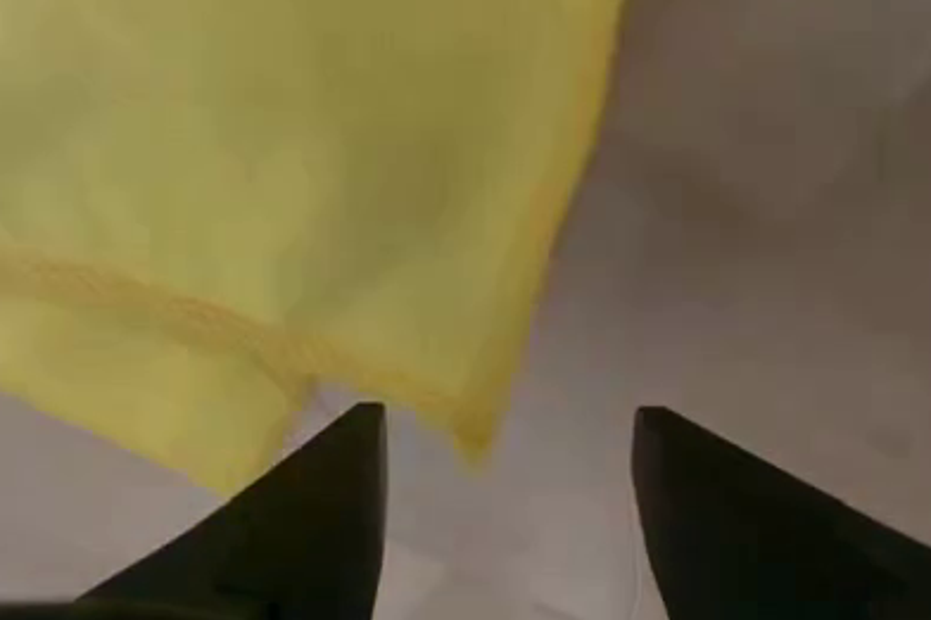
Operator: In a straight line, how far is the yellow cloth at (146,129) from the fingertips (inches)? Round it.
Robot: approx. 3 inches
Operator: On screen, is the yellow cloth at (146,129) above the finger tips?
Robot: yes
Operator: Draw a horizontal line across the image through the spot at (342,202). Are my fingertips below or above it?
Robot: below
